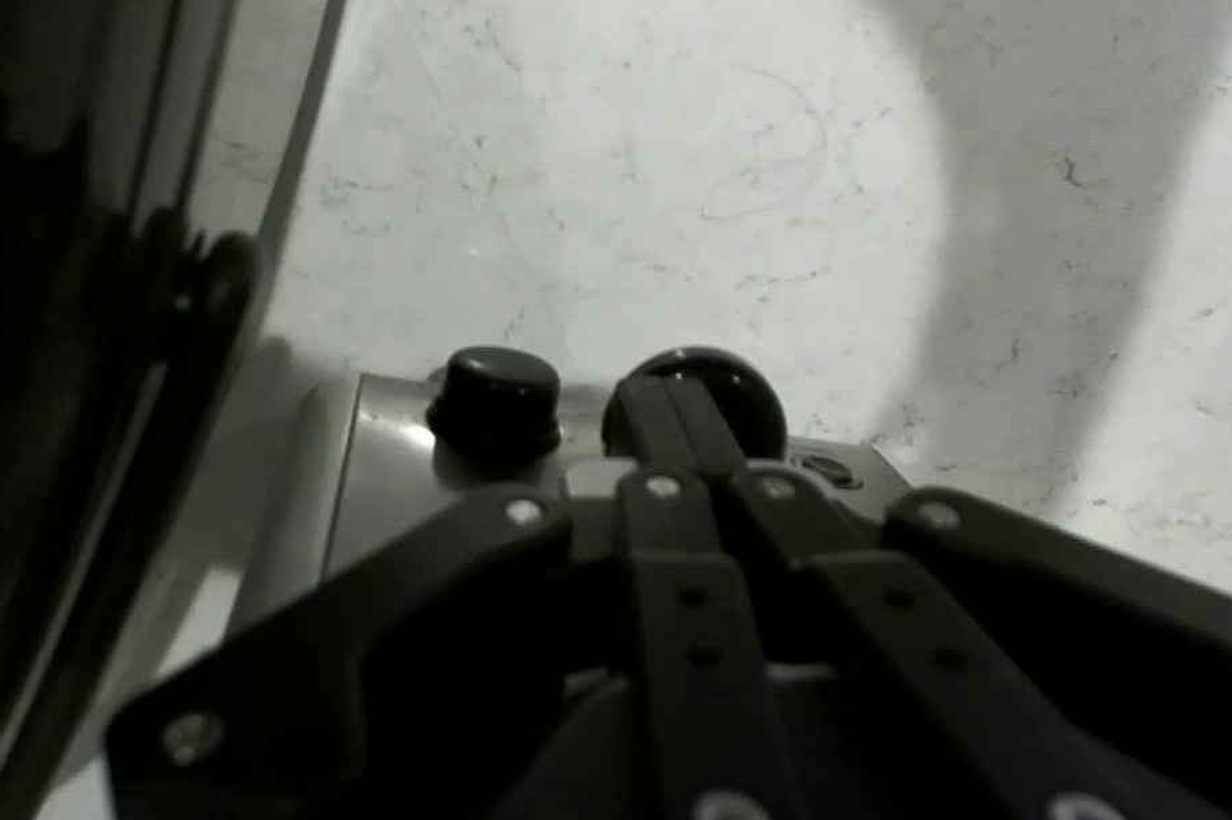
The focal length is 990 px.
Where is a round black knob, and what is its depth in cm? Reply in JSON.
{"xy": [490, 414], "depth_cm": 20.3}
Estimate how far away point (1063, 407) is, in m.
0.277
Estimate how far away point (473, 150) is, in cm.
24.7
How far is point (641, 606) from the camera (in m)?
0.096
